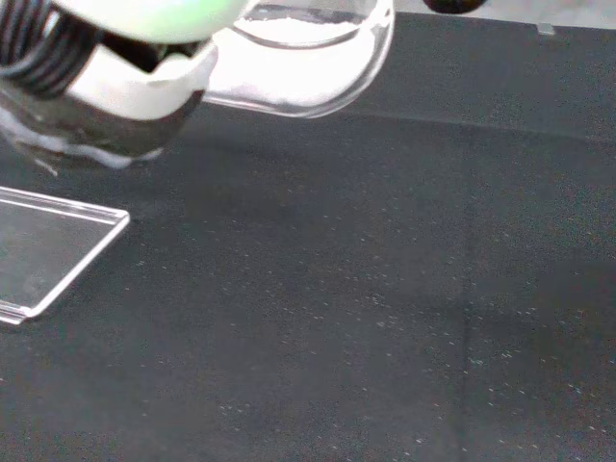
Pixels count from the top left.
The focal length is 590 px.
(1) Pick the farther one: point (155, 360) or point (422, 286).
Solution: point (422, 286)
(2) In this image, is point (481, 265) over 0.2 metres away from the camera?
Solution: yes
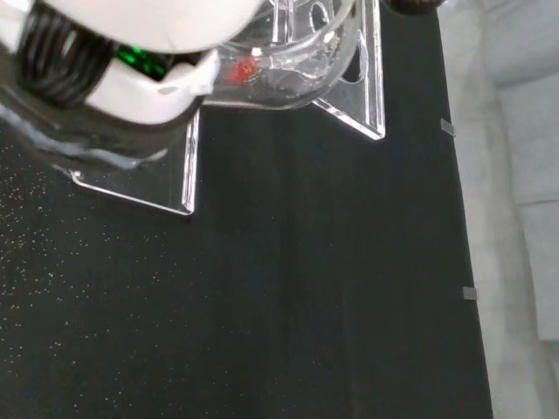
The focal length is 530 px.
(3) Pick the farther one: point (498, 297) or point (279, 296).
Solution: point (498, 297)
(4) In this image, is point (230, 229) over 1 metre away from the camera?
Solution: no
